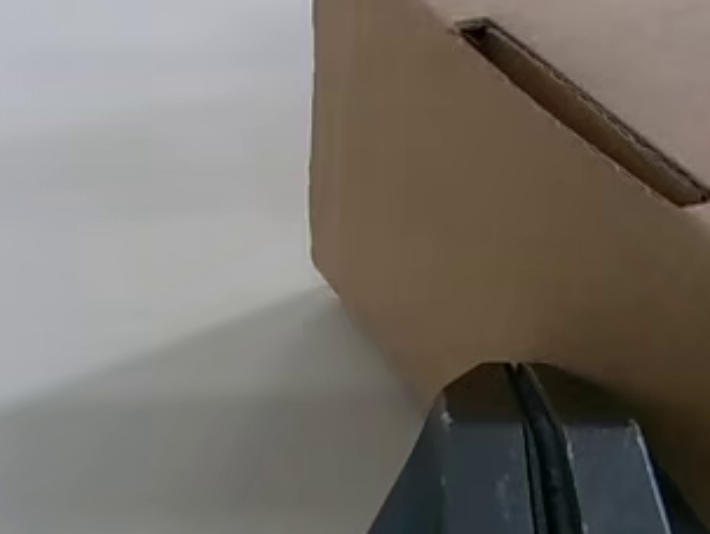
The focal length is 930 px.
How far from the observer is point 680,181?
81 mm

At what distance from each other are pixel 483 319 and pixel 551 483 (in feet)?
0.133

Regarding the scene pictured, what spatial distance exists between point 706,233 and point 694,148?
12mm

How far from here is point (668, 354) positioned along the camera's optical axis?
82 mm

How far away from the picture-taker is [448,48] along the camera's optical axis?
0.317 ft

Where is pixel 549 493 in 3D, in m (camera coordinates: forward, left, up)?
(0.066, -0.014, -0.017)

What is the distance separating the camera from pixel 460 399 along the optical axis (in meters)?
0.078

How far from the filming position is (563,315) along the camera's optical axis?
0.094 meters

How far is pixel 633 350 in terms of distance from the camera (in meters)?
0.086

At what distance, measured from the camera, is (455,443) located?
0.070 metres

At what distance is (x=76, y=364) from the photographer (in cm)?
13.2

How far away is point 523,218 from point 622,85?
0.016 meters

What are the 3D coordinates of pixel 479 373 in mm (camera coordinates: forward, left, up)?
(85, -12, -10)

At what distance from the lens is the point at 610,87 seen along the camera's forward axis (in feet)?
0.295

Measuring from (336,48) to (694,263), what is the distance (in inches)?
2.23

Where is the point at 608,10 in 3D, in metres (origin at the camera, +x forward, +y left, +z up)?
(0.101, -0.028, 0.028)
